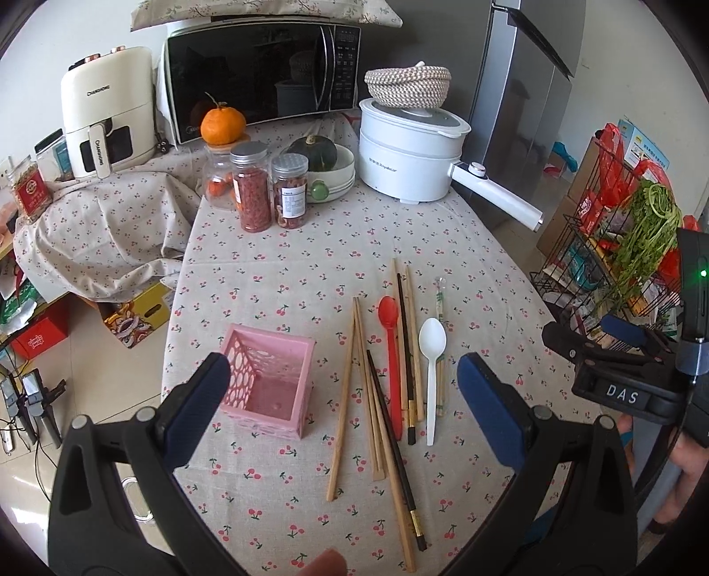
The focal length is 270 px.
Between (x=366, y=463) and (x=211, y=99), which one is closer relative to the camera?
(x=366, y=463)

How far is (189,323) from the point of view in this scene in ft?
1.065

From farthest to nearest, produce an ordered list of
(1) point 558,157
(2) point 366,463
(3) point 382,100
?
(1) point 558,157 > (3) point 382,100 > (2) point 366,463

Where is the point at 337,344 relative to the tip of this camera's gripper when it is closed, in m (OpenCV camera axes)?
(-0.006, 0.046, 0.198)

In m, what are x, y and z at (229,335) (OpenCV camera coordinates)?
(-0.096, 0.048, 0.214)

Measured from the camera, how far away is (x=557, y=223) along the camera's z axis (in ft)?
2.909

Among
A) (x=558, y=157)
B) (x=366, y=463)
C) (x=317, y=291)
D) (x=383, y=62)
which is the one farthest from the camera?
(x=558, y=157)

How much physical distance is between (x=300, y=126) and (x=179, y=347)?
58.9cm

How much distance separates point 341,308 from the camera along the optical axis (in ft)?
1.200

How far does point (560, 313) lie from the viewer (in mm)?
472

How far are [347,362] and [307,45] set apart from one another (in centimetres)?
63.1

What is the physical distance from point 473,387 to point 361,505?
0.700 ft

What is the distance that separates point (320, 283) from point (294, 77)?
0.475 meters

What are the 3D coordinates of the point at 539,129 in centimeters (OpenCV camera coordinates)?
(72.4, -55.0, 69.1)

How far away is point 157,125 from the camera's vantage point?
1.480 ft

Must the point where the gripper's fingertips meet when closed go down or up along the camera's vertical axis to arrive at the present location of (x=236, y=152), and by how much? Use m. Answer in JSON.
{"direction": "up", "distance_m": 0.221}

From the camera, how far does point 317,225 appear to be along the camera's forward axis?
0.476 metres

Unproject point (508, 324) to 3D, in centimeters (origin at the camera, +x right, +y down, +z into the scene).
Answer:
(25.5, 7.1, 35.9)

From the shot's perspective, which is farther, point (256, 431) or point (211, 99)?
point (211, 99)

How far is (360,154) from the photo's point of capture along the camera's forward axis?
1.770 ft

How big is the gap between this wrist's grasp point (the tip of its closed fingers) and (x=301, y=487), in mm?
193

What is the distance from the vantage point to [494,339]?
0.342 m

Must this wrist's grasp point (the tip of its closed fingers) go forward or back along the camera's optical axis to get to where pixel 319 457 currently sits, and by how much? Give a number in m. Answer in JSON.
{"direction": "forward", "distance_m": 0.103}

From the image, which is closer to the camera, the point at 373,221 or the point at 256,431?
the point at 256,431

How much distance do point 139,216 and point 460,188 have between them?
2.622 ft

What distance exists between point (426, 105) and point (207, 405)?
1.810 feet

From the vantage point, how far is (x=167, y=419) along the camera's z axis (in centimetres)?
6.2
